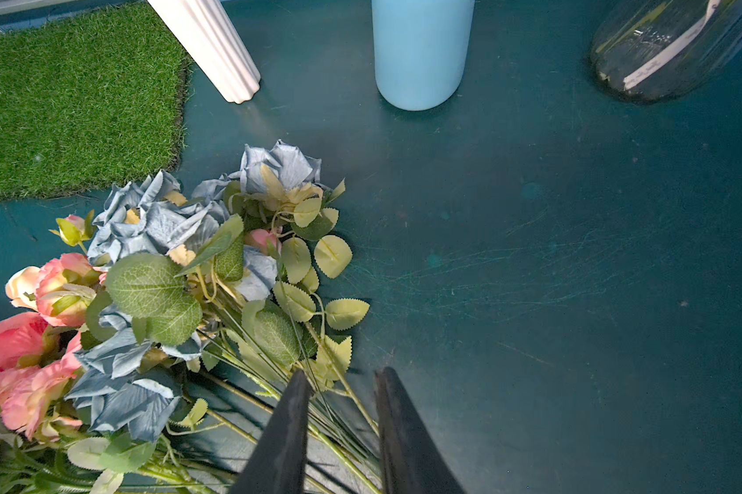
Lining up the fingers on the vase located at (683,33) means moving them 26.3 cm to the right and 10.8 cm up.
The forward distance from the fingertips along the gripper's axis to the vase located at (683,33) is 20.0 cm.
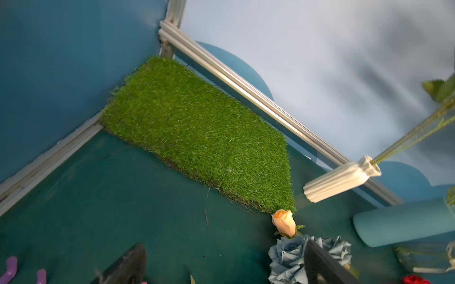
The forward distance from the fingertips along the gripper's axis to the peach bud located at (284,222) is 17.3 cm.
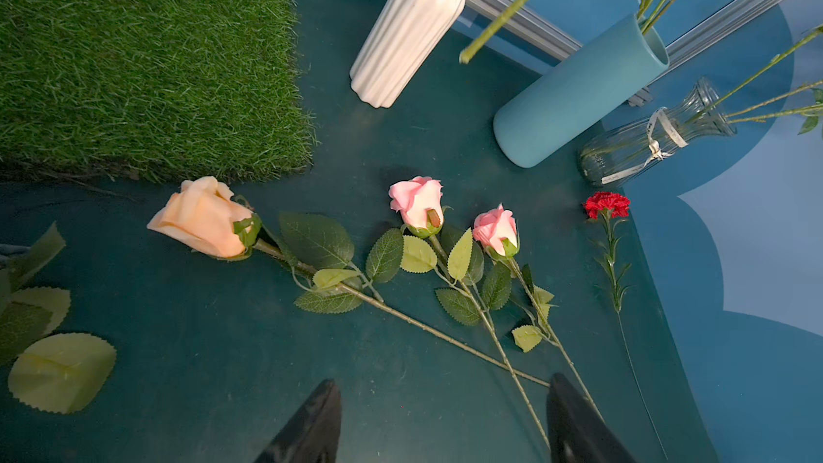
The forward distance from the fingertips along the gripper's axis to the white ribbed vase located at (418,9) is 24.2 cm.
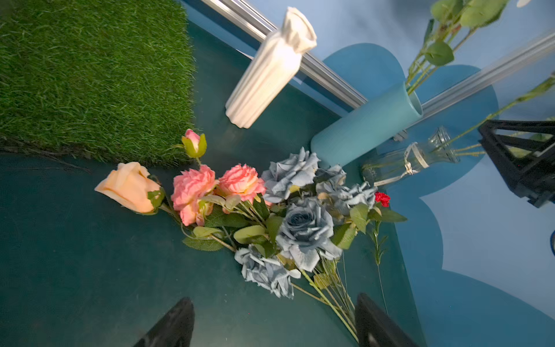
The forward distance from the fingertips along the gripper's axis to the peach bud located at (128,187) is 11.4 cm.
